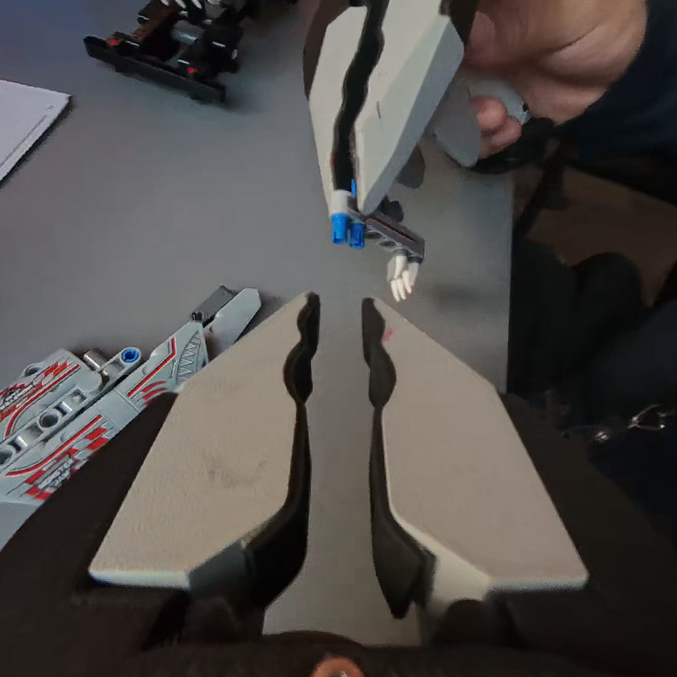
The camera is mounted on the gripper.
[INFO] greater camera distance (the spot at pixel (x=94, y=242), the spot at pixel (x=405, y=624)): the spot at pixel (x=94, y=242)
[INFO] the grey table near (x=111, y=165) distance from viewpoint: 25.0 cm
[INFO] far object the spot at pixel (x=61, y=414) vs the spot at pixel (x=52, y=194): the spot at pixel (x=52, y=194)
[INFO] d_depth(the spot at pixel (x=534, y=171), the spot at pixel (x=249, y=190)): 106.6 cm
[INFO] the spot at pixel (x=467, y=241) z distance from camera: 25.3 cm
